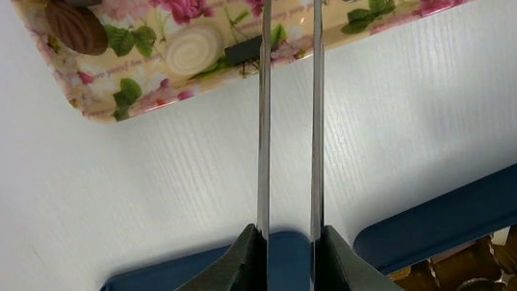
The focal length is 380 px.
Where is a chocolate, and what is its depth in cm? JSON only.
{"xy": [76, 27], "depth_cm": 21.7}
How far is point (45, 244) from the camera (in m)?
0.30
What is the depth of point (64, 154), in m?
0.27
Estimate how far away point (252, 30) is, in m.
0.23
